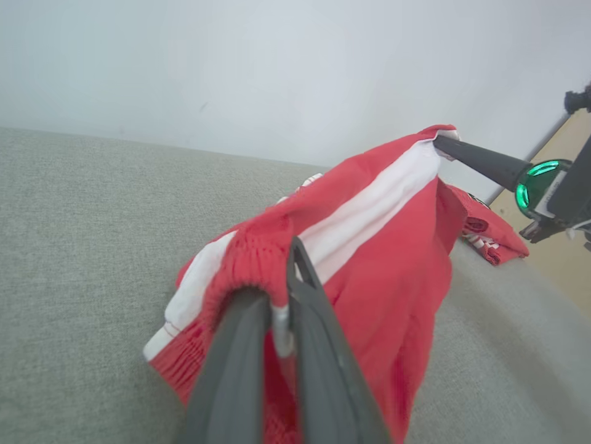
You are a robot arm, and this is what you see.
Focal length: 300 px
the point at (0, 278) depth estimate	13.1 cm.
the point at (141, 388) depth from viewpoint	12.5 cm.
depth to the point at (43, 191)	18.7 cm.
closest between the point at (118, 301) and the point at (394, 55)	The point at (118, 301).
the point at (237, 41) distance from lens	46.0 cm.
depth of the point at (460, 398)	21.4 cm.
